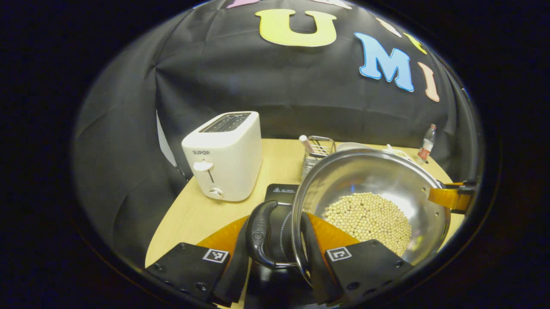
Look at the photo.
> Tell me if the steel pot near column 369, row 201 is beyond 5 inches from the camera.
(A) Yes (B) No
(A) Yes
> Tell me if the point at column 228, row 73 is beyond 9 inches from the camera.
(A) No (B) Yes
(B) Yes
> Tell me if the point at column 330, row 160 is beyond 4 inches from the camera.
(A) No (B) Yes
(B) Yes
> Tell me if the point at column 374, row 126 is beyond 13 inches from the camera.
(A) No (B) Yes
(B) Yes
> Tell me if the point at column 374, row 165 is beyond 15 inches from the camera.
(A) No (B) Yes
(A) No
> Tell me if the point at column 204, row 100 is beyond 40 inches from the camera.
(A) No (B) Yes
(A) No
